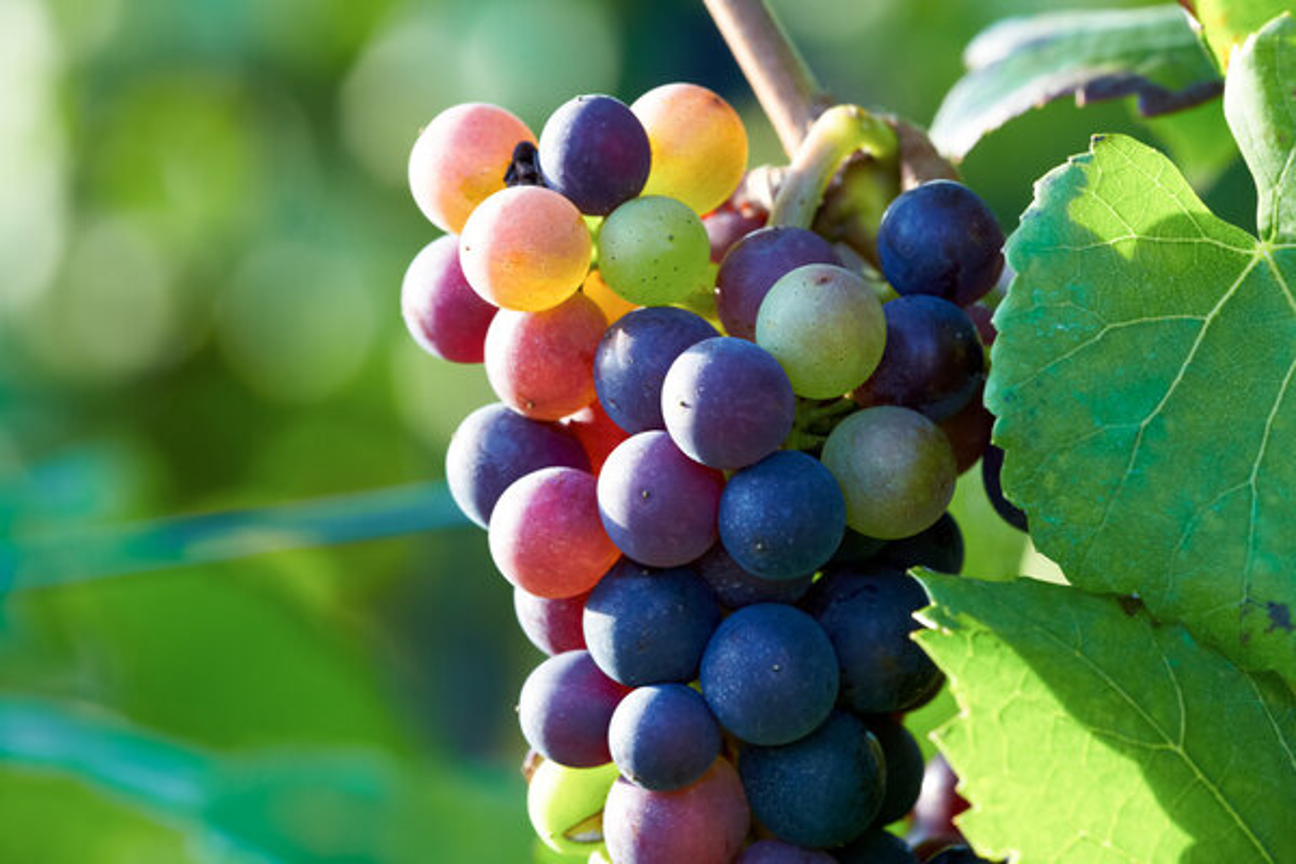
1. Please report the distance between the lens and the grape at 817,783. No need to be exact. Use a full sentence.
From the viewpoint of this photo, the grape at 817,783 is 218 mm away.
2. From the green grape at 821,329, how far is the orange grape at 463,160? No need to be exact. Reply in plain English.
Straight-line distance, the green grape at 821,329 to the orange grape at 463,160: 47 mm.
3. quick q: the orange grape at 463,160 under 100 mm from the cam? Answer yes or no.
No.
4. Please determine how far apart the grape at 817,783 and pixel 569,204 are. No need to be exact. Use a full sentence.
In the real scene, the grape at 817,783 and pixel 569,204 are separated by 66 mm, point to point.
5. depth from camera for the green grape at 821,329
No need to be exact. Use a full sentence.
The camera sees the green grape at 821,329 at a depth of 215 mm.
6. how far away is pixel 813,322 from pixel 1141,687
No need to be exact. Use a full sentence.
Pixel 1141,687 and pixel 813,322 are 49 mm apart.
